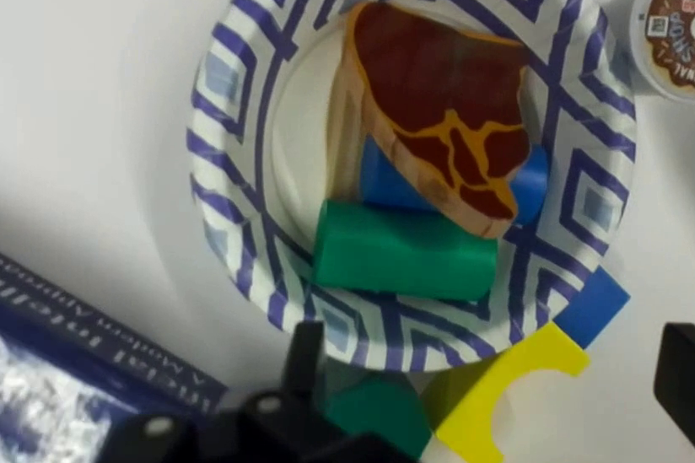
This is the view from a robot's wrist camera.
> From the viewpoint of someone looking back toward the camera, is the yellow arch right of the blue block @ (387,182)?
no
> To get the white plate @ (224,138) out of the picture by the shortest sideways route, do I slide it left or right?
left
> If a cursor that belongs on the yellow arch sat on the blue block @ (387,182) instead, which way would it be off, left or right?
left
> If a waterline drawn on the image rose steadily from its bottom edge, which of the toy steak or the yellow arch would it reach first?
the yellow arch
